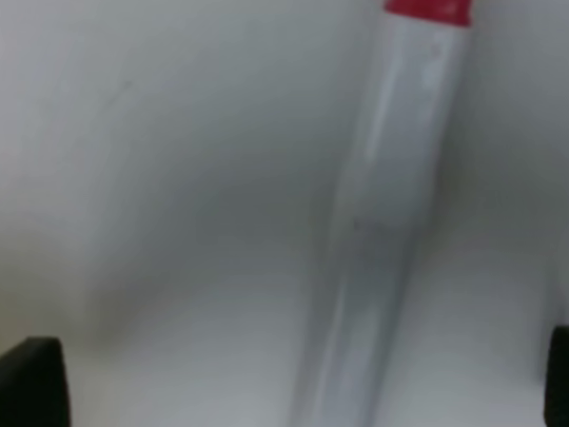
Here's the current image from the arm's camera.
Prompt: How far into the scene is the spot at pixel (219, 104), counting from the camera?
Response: About 4.8 inches

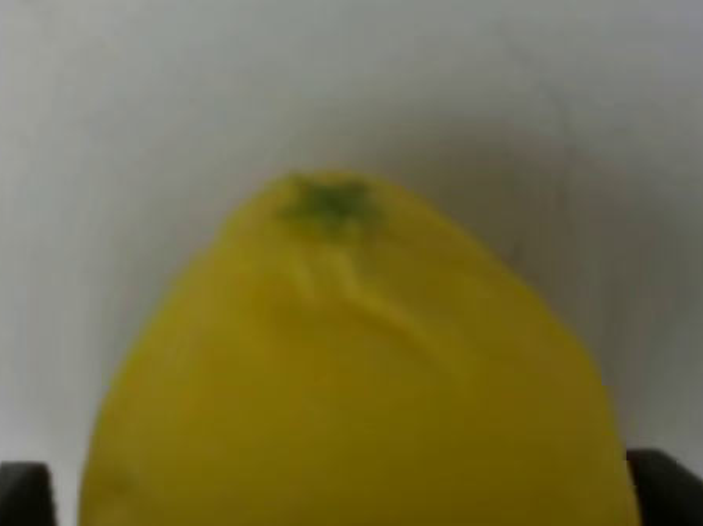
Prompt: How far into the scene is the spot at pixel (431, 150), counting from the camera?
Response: About 5.0 inches

